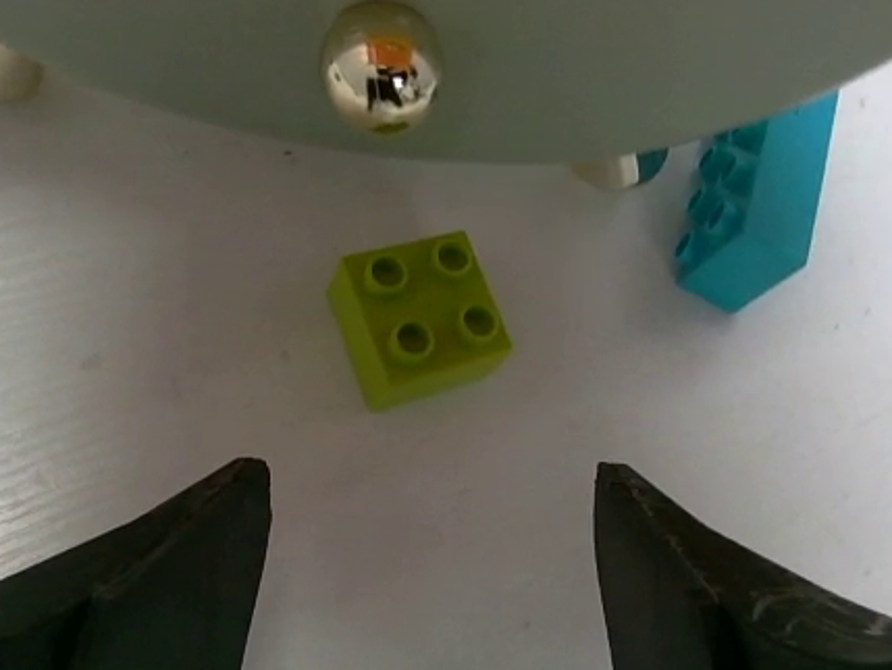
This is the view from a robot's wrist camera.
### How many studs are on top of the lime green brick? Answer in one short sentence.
There are four studs on top of the lime green brick.

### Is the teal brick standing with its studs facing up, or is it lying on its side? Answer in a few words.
Lying on its side

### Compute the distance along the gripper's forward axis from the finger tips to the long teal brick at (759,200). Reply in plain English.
Estimated 8.7 centimeters.

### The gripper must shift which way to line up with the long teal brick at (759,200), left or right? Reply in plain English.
Confirmed: right.

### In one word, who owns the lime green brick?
Unknown

